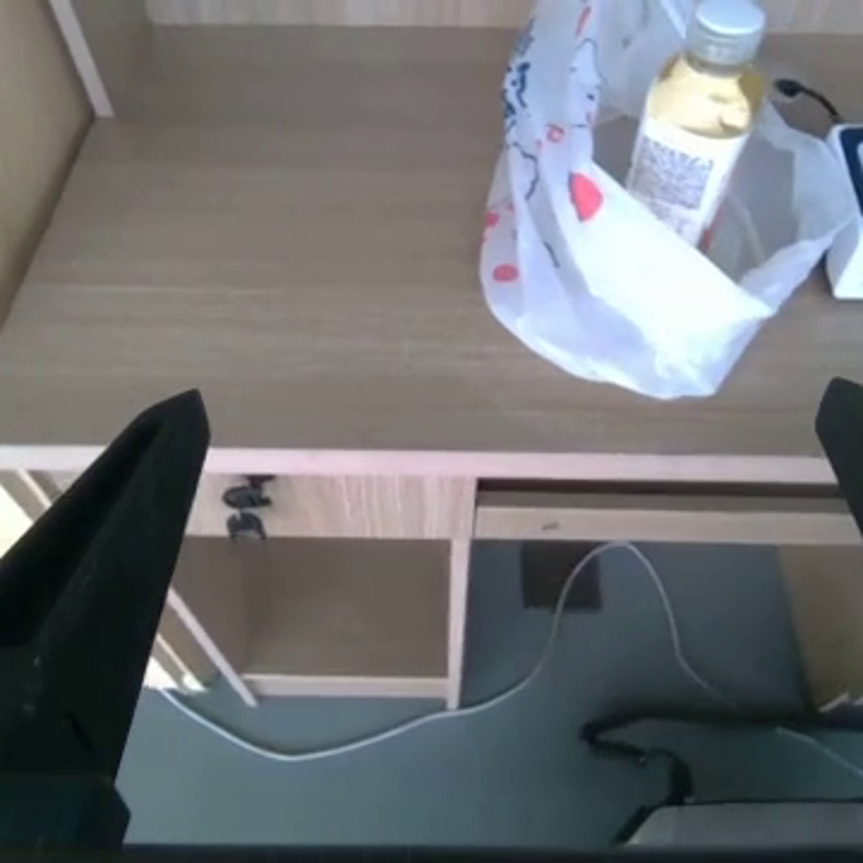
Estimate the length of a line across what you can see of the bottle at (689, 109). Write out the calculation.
Physical size ≈ 6.2 cm
Endpoints: (648, 94), (749, 132)
Size in pixels = √((749 - 648)² + (132 - 94)²) = 108 px
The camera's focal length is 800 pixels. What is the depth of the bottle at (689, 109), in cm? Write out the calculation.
Distance = focal length × physical size / size in pixels = 800 × 6.2 / 108 = 45.9 cm
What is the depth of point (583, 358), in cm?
46.9
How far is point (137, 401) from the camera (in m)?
0.498
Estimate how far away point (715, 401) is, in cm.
50.0
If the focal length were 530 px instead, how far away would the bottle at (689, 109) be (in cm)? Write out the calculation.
Distance = focal length × physical size / size in pixels = 530 × 6.2 / 108 = 30.4 cm
